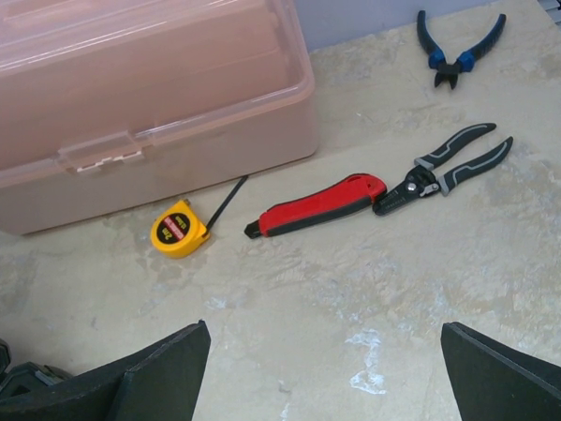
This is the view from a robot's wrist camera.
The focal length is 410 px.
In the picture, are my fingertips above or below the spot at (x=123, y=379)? In the picture, the fingertips are above the spot at (x=123, y=379).
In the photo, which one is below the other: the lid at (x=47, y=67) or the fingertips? In the photo, the fingertips are below the lid at (x=47, y=67).
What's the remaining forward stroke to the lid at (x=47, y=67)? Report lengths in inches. 9.9 in along the approach axis.
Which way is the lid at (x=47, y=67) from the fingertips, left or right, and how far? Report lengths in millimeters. Should be 227 mm left.
